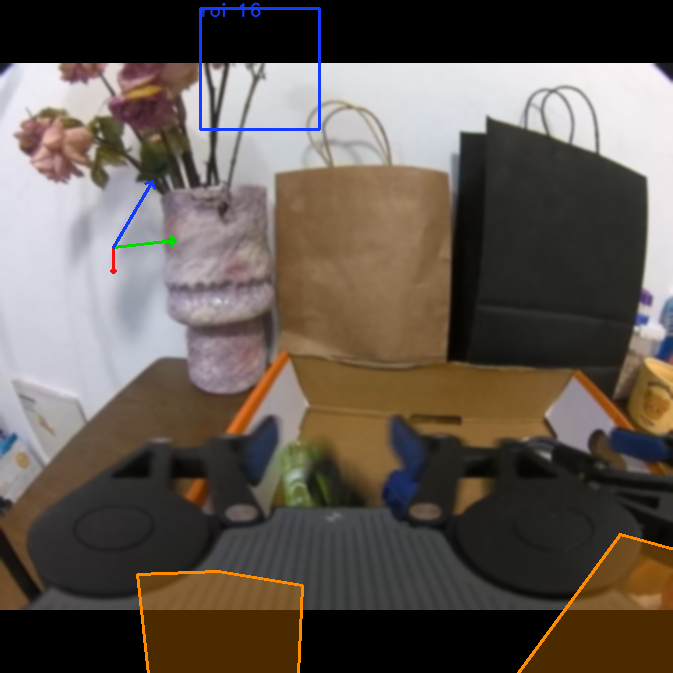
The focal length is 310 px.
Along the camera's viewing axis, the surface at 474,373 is 11.8 inches out.
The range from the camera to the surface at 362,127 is 13.0 inches.
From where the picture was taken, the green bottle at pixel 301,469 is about 8.6 inches away.
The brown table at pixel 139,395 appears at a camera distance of 13.9 inches.
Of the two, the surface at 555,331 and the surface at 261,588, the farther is the surface at 555,331.
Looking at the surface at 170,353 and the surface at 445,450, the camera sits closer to the surface at 445,450.
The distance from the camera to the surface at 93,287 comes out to 17.8 inches.
